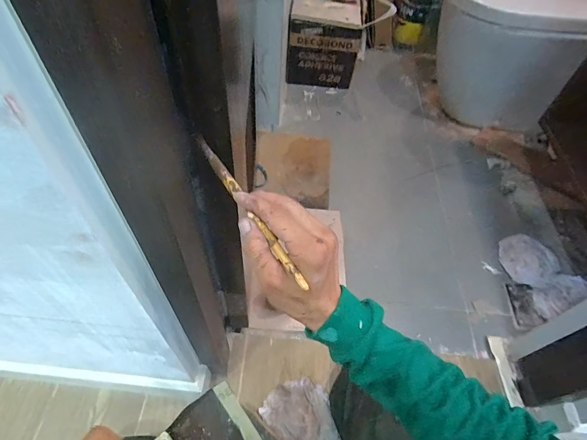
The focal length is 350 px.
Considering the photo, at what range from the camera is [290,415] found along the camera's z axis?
721mm

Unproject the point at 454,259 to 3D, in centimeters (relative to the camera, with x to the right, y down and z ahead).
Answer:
(47.7, 12.0, 106.4)

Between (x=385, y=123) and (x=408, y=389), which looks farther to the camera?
(x=385, y=123)

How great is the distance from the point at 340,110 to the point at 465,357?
1.02 m

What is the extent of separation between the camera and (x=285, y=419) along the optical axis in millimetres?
722

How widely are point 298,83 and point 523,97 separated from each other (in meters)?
0.81

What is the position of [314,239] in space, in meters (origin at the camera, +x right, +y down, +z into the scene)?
(0.016, 0.016, 0.289)

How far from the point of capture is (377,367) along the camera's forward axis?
31.9cm

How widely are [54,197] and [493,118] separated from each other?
1465mm

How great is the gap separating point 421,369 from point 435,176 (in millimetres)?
1017

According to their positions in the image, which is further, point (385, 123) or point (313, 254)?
point (385, 123)

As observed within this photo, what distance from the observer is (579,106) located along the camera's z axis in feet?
3.22

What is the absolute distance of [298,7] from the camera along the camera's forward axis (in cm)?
132.1

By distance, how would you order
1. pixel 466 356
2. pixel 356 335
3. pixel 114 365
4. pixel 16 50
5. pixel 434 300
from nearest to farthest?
pixel 16 50 < pixel 356 335 < pixel 114 365 < pixel 466 356 < pixel 434 300

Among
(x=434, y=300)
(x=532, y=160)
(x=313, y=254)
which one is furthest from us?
(x=532, y=160)

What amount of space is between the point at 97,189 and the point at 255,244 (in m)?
0.14

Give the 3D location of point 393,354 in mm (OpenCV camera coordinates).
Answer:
(90, 121, 315)

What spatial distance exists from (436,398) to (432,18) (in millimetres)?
1708

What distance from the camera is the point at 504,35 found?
115.4 centimetres

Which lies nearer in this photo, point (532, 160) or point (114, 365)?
point (114, 365)

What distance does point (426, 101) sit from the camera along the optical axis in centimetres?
143.4

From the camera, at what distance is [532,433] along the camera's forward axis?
0.983 ft

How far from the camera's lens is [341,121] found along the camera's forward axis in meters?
1.40
